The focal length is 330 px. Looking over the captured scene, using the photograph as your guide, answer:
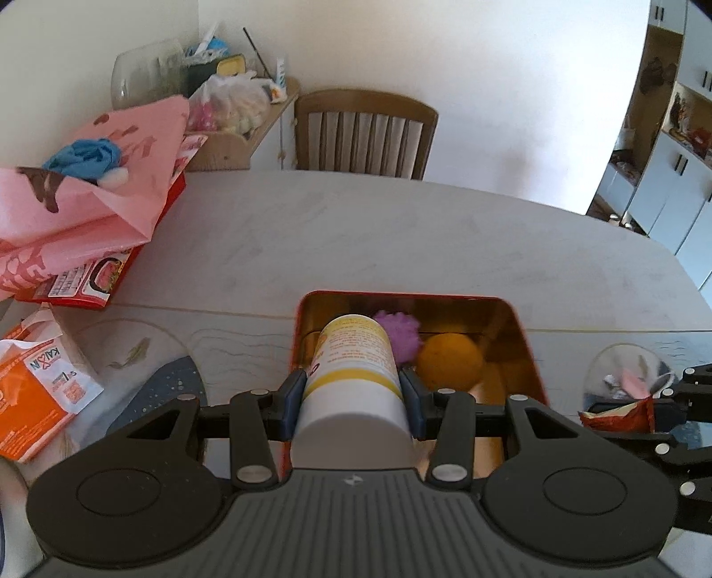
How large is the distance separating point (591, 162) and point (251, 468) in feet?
5.080

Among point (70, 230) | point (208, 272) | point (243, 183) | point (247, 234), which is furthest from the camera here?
point (243, 183)

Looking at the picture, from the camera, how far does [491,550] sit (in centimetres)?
3.7

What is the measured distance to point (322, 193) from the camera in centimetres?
48.3

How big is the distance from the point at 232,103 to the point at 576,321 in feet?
2.204

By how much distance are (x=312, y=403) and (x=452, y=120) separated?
1.166 m

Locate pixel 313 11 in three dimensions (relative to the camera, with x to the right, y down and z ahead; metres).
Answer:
(-0.117, -0.875, 0.738)

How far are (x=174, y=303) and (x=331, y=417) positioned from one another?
0.290 meters

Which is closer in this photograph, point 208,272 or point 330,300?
point 330,300

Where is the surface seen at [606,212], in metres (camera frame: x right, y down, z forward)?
(2.176, -0.716, 2.166)

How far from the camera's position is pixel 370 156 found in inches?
41.77

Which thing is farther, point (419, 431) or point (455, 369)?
point (455, 369)

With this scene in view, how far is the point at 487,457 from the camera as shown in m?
0.232

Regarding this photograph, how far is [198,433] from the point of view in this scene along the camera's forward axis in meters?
0.082

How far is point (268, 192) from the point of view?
0.477 m

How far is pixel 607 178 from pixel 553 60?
2.092m

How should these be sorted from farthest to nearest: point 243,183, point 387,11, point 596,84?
1. point 596,84
2. point 387,11
3. point 243,183

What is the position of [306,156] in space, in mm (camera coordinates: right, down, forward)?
(-151, -468, 1038)

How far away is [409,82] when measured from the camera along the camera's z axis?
91.6 cm

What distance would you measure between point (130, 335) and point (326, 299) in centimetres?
21.0

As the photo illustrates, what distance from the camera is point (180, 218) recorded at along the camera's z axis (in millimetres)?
423

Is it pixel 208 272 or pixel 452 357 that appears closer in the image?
pixel 452 357

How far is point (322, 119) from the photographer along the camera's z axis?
3.150ft
